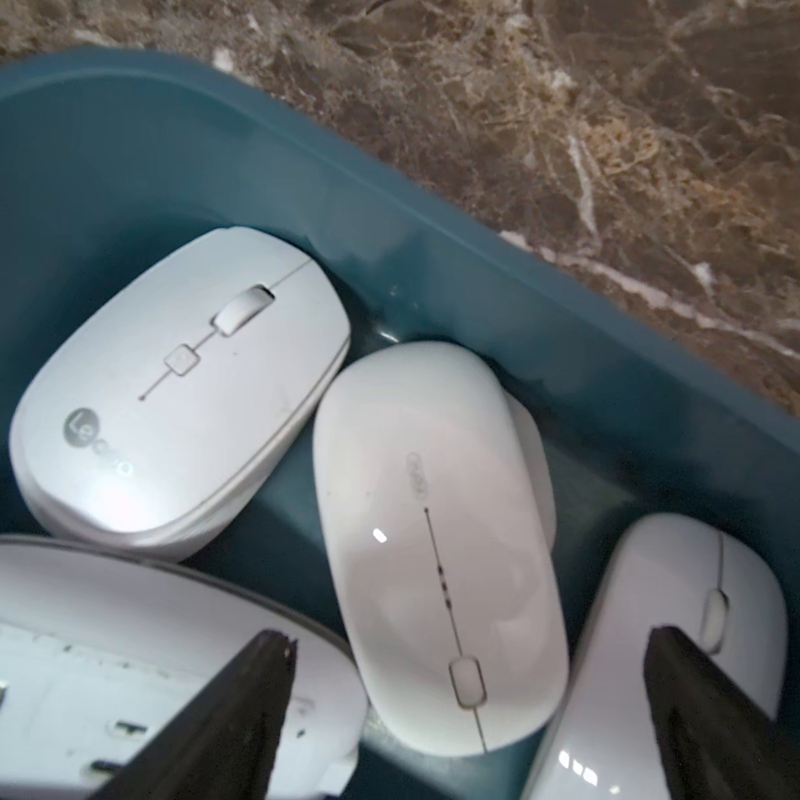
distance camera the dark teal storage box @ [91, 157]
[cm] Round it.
About 10 centimeters.

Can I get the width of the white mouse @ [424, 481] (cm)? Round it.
About 6 centimeters.

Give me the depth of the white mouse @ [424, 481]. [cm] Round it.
About 11 centimeters.

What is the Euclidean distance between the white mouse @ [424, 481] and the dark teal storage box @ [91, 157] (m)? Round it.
About 0.10 meters.

